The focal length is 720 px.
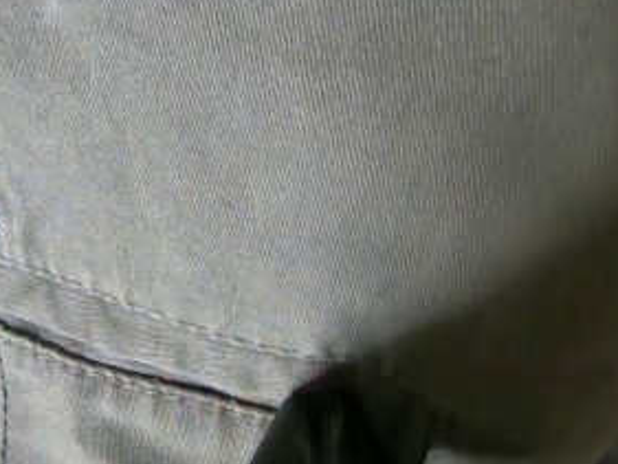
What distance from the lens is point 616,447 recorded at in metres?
0.094

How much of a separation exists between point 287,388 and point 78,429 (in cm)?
3.8

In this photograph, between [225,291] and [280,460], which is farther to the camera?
[225,291]

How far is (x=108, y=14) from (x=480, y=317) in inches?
2.29

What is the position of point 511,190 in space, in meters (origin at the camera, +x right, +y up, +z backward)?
(0.022, 0.005, -0.078)

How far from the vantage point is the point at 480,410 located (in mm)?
91

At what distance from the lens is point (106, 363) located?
4.32 inches

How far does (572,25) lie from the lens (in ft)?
0.227

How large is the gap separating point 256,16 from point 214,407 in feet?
0.182

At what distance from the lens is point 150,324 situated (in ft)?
0.339

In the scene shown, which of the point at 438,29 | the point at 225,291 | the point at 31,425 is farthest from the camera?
the point at 31,425

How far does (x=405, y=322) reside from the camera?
0.286 feet

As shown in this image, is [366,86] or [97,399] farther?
[97,399]

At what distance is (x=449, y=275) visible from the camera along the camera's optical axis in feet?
0.274

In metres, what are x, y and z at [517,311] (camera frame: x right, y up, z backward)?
(0.025, -0.009, -0.084)

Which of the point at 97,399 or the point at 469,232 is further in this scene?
the point at 97,399

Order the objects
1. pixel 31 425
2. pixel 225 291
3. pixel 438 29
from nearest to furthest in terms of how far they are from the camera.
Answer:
pixel 438 29 < pixel 225 291 < pixel 31 425

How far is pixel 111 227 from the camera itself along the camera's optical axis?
100 millimetres

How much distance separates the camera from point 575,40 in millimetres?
70

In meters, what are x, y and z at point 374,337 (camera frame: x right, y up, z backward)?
(0.008, -0.013, -0.089)

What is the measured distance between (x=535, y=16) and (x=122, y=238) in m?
0.061

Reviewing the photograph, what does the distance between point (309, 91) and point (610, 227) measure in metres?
0.037
